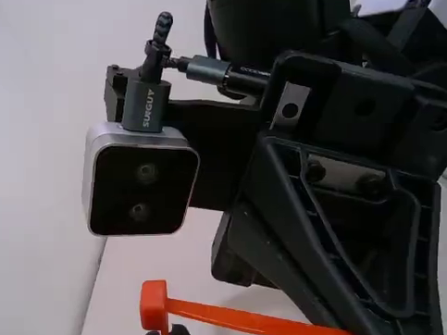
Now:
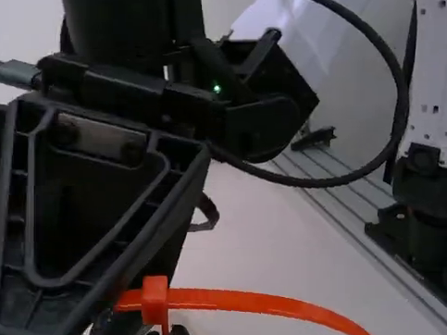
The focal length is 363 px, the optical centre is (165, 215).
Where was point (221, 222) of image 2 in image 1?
hidden
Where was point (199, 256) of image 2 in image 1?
hidden
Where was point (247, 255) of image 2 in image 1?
hidden
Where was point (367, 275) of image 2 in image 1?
out of view
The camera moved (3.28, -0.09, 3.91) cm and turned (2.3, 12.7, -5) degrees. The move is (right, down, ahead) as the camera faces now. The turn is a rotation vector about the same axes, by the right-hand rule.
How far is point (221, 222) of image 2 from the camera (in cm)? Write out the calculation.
Match in image 1: hidden, so can't triangulate
Estimated depth ≈ 71.8 cm
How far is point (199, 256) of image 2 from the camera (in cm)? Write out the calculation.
Match in image 1: hidden, so can't triangulate
Estimated depth ≈ 64.0 cm
